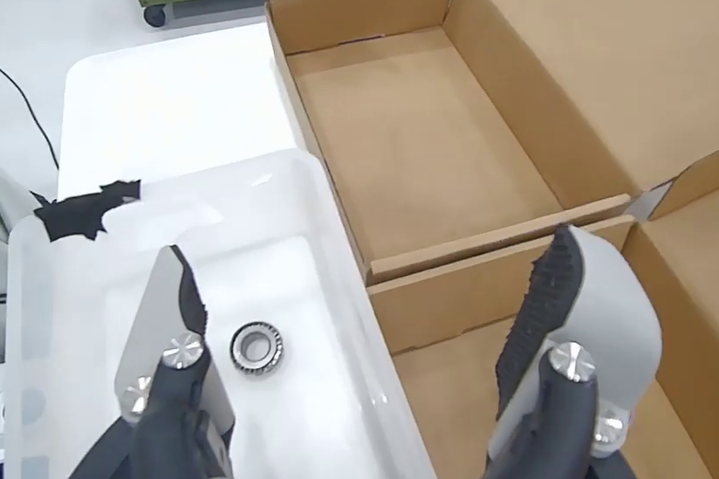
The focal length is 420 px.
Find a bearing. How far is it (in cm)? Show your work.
Location: (255, 345)
Opposite edges: (251, 375), (262, 322)
Span in pixels = √((262 − 251)² + (375 − 322)²) = 54 px
Real span ≈ 3.7 cm
Distance = focal length × real span / span in pixels = 420 × 3.7 / 54 = 28.8 cm
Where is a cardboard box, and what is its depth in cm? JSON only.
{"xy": [462, 295], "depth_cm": 28.1}
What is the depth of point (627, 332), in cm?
8.4
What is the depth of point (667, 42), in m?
0.351
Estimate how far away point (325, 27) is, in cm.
44.6
